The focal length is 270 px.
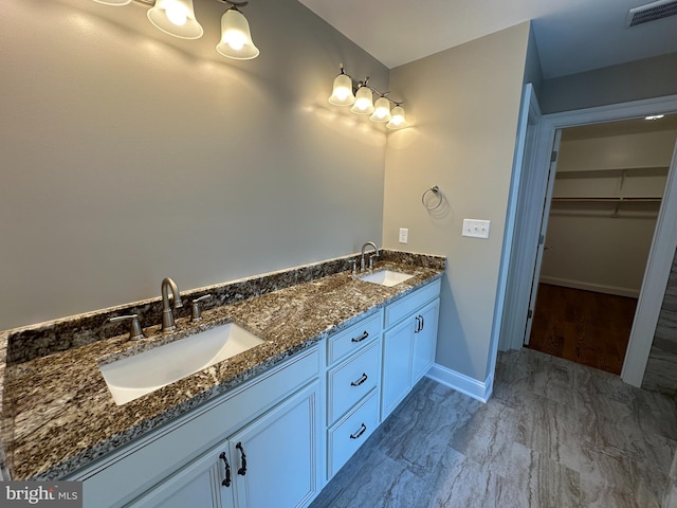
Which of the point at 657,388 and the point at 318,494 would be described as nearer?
the point at 318,494

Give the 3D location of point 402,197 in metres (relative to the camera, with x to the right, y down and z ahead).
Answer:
(0.52, -0.46, 2.17)

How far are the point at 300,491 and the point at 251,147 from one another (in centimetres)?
156

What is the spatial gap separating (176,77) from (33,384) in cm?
115

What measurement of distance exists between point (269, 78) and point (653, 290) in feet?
9.77

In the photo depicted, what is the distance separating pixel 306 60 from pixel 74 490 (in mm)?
1907

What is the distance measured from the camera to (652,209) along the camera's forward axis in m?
3.76

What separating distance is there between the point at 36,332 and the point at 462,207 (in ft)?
7.18

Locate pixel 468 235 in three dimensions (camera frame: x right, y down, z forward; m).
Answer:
(0.91, -0.13, 1.89)

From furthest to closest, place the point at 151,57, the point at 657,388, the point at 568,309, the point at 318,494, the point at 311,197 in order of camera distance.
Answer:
the point at 568,309 → the point at 657,388 → the point at 311,197 → the point at 318,494 → the point at 151,57

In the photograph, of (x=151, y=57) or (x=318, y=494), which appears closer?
(x=151, y=57)

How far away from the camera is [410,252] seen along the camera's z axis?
219 cm

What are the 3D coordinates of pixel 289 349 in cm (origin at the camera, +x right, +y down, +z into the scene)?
(-17, 33, 94)

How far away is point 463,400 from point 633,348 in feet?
4.72

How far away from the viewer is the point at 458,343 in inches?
80.1

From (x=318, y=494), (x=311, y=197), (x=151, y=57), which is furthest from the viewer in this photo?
(x=311, y=197)

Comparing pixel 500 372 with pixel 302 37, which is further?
pixel 500 372

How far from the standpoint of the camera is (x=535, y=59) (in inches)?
73.4

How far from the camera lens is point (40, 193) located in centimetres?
85

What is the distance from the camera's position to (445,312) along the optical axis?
2.08 m

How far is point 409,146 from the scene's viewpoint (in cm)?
208

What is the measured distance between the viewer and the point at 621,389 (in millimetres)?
2059

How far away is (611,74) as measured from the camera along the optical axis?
80.0 inches
